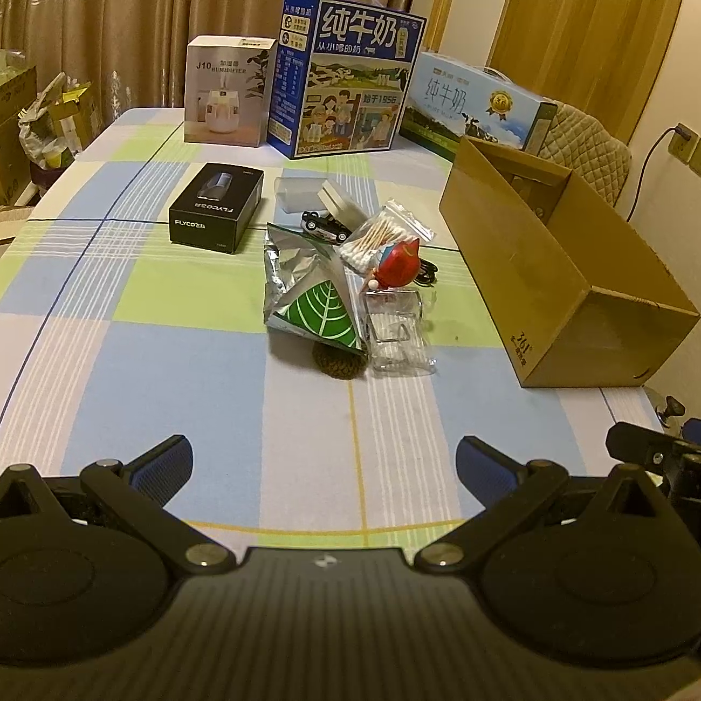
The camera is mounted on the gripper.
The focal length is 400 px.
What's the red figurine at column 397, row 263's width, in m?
Approximately 0.043 m.
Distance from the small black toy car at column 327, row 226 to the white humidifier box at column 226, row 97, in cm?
Approximately 31.0 cm.
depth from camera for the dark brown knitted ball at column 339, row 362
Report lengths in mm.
Approximately 341 mm.
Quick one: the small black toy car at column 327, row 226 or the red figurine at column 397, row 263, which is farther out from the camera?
The small black toy car.
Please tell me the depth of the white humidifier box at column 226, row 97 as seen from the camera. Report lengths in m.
Approximately 0.540 m.
